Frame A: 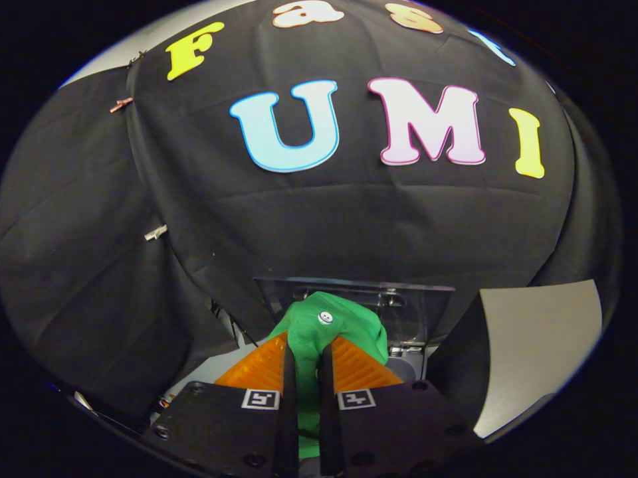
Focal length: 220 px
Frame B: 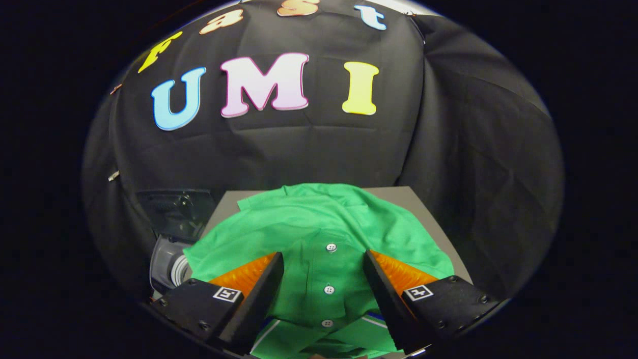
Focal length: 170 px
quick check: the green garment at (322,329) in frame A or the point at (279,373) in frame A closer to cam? point at (279,373) in frame A
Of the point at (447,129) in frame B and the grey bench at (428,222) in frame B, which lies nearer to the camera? grey bench at (428,222) in frame B
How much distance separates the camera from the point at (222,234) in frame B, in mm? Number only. 175
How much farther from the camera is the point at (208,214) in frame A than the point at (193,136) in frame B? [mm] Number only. 206
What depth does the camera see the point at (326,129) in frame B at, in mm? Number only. 677
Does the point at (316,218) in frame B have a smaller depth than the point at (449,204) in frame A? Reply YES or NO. YES
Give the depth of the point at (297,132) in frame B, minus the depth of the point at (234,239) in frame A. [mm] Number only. -147
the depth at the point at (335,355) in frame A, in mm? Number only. 102
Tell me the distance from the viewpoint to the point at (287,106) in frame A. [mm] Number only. 514
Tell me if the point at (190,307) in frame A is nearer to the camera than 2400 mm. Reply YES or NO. YES
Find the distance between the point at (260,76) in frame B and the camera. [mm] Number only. 504
